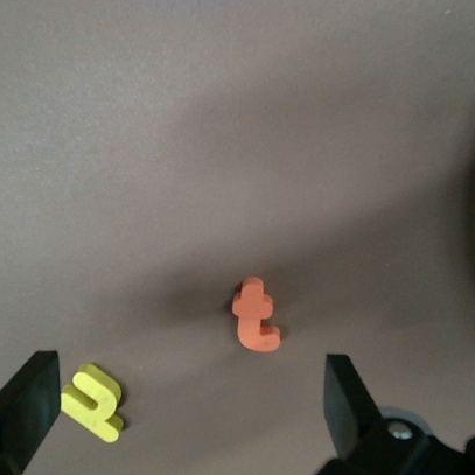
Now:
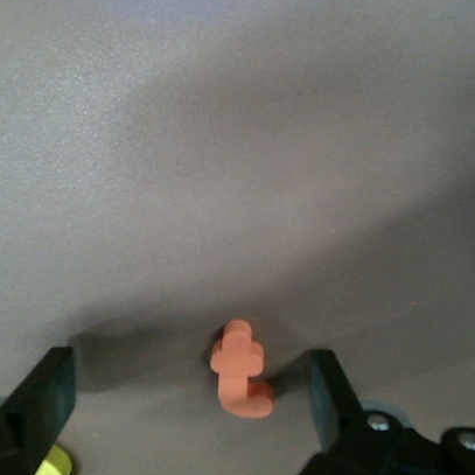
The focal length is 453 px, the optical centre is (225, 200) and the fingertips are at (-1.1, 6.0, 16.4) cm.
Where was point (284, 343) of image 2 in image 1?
[290, 295]
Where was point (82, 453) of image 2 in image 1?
[129, 383]
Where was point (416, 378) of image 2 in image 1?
[393, 327]
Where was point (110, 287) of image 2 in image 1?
[155, 251]
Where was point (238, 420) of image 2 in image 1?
[253, 352]
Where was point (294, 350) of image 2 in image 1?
[297, 301]
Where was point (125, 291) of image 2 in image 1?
[166, 253]
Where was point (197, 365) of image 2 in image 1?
[221, 309]
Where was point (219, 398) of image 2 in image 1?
[238, 335]
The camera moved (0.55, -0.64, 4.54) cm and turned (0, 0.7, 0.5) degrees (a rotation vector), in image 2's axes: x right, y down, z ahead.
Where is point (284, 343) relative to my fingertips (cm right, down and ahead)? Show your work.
In image 1: (290, 295)
Lens distortion: small
Without the rotation = (290, 295) rotated by (0, -0.7, -0.5) degrees = (285, 294)
Shift in y = 294 − 343 = -49 px
Pixels from centre = 294 − 200 = 94 px
Depth = (focal length × move down − pixels from centre × move ahead) / shift = (453 × (-0.64) − 94 × 4.54) / (-49) = (-289.92 − 426.76) / (-49) = -716.68 / (-49) = 14.6 cm
Right of the camera = (x − centre x) × depth / focal length = (284 − 225) × 14.6 / 453 = 1.9 cm
Down from the camera = (y − centre y) × depth / focal length = (343 − 200) × 14.6 / 453 = 4.6 cm
Offset = (right, down, depth) − fingertips = (1.9, 4.6, 14.6) − (-1.1, 6.0, 16.4) = (3.0, -1.4, -1.8) cm
If I closed now, would that point be between the fingertips? maybe
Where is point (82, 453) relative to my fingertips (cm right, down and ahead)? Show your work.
In image 1: (129, 383)
Lens distortion: small
Without the rotation = (129, 383) rotated by (0, -0.7, -0.5) degrees = (125, 384)
Shift in y = 384 − 453 = -69 px
Pixels from centre = 384 − 200 = 184 px
Depth = (focal length × move down − pixels from centre × move ahead) / shift = (453 × (-0.64) − 184 × 4.54) / (-69) = (-289.92 − 835.36) / (-69) = -1125.28 / (-69) = 16.3 cm
Right of the camera ≈ -5.2 cm
Down from the camera ≈ 9.3 cm
Offset = (right, down, depth) − fingertips = (-5.2, 9.3, 16.3) − (-1.1, 6.0, 16.4) = (-4.1, 3.3, -0.1) cm
If I closed now, would that point be between the fingertips? no
